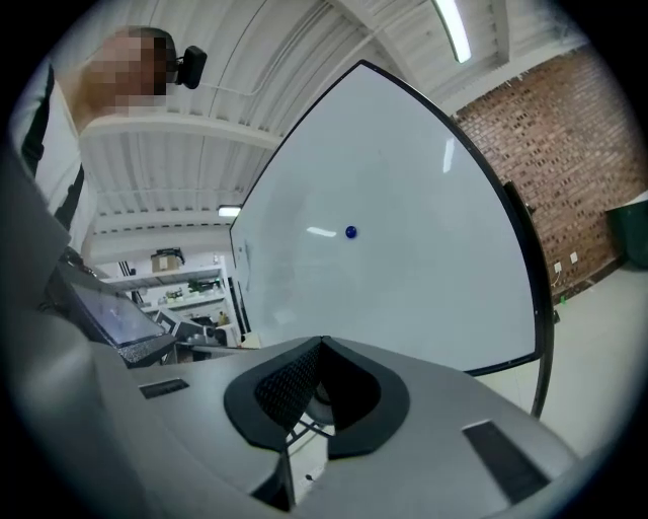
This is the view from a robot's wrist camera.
Question: is the camera less than 0.3 metres away from the magnet near (349,232)
a) No b) Yes
Answer: a

Question: Tell me the distance from the viewpoint to the spot at (228,320).
a) 4.27 metres b) 2.12 metres c) 1.06 metres
Answer: b

Question: Tell me which of the spot at (197,174) and the whiteboard near (416,295) sits nearer to the lens.
a) the whiteboard near (416,295) b) the spot at (197,174)
Answer: a

Question: How far does the camera sit from the spot at (198,249)?
a) 0.74 metres b) 0.40 metres c) 1.38 metres d) 2.54 metres
Answer: d

Question: In this picture, how far from the camera is the spot at (266,345)?
a) 0.18 metres b) 0.80 metres c) 0.49 metres d) 0.30 metres
Answer: b

Question: Where along the depth axis is the spot at (314,279), counting from the camera?
a) 4.17 metres b) 2.06 metres c) 0.50 metres d) 1.02 metres
Answer: c

Question: How far off is the spot at (456,234) from whoever took this picture?
a) 0.25 metres b) 1.07 metres c) 0.40 metres d) 0.66 metres
Answer: a

Question: What is the distance between the camera and the spot at (251,329)?
a) 0.93 metres b) 1.73 metres c) 0.50 metres d) 0.27 metres
Answer: a

